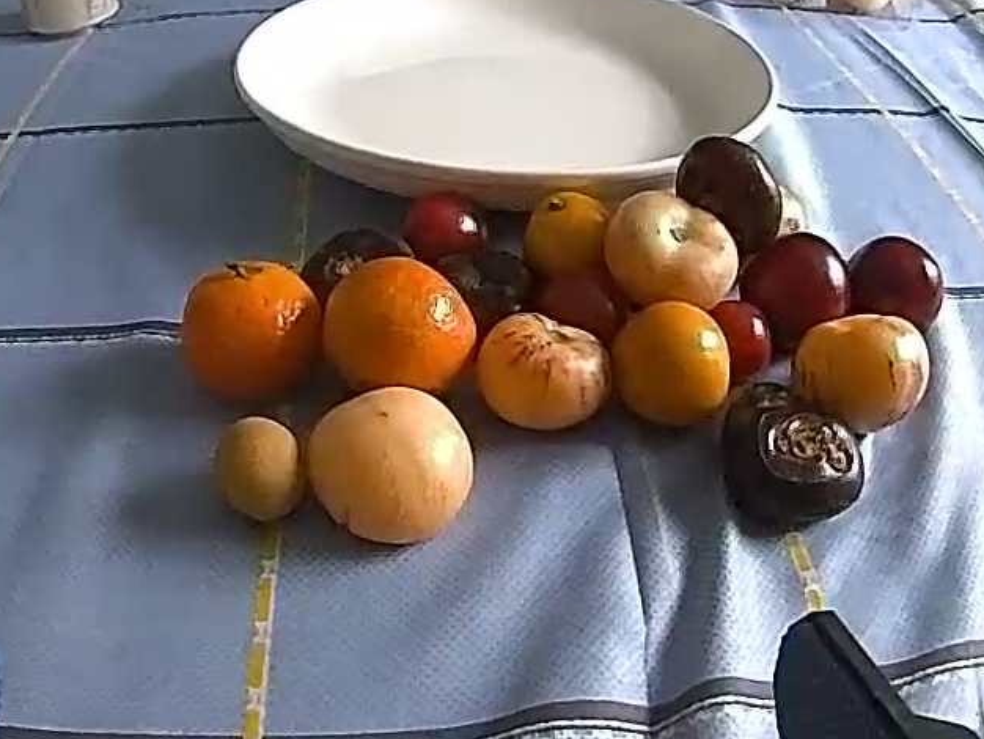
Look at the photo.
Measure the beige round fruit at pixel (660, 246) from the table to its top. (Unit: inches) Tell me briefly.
Its top is 1.8 in up.
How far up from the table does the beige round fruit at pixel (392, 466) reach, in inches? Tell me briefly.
It stands 1.2 in high.
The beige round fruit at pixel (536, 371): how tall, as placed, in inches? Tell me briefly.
Its top is 1.2 in up.
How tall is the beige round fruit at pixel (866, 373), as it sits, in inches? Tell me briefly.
I'd say 1.5 in.
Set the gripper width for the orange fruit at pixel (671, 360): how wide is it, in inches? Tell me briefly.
Something like 1.4 in.
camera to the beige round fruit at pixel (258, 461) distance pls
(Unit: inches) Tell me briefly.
The depth is 10.4 in.
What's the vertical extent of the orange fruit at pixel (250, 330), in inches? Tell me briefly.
It's 1.5 in tall.
